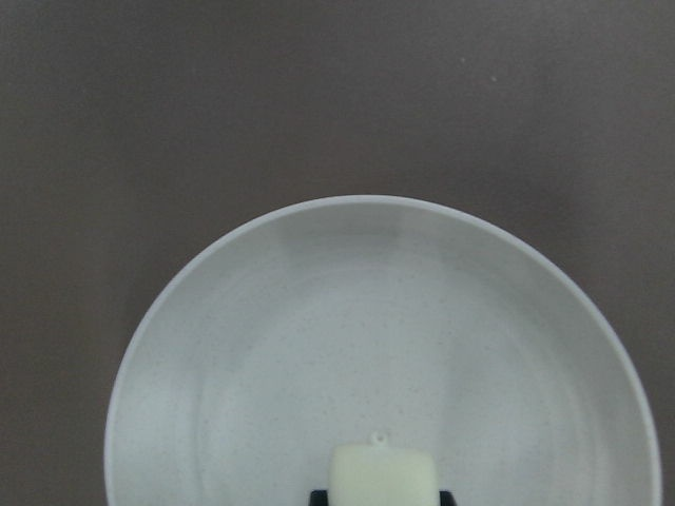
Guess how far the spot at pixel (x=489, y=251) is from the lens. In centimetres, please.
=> about 17.9 centimetres
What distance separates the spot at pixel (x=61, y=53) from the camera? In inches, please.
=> about 8.6 inches
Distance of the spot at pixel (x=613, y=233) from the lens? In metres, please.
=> about 0.190 metres
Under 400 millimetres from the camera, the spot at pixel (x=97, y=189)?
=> yes
